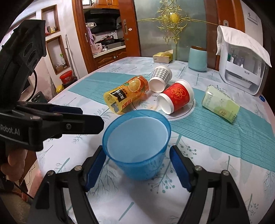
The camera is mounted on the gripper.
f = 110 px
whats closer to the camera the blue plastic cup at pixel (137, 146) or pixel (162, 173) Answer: blue plastic cup at pixel (137, 146)
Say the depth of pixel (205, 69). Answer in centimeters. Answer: 43.9
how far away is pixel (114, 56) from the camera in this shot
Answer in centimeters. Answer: 151.4
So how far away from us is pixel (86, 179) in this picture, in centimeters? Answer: 6.3
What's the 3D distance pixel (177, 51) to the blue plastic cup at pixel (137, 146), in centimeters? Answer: 77.3
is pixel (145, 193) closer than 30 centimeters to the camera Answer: Yes
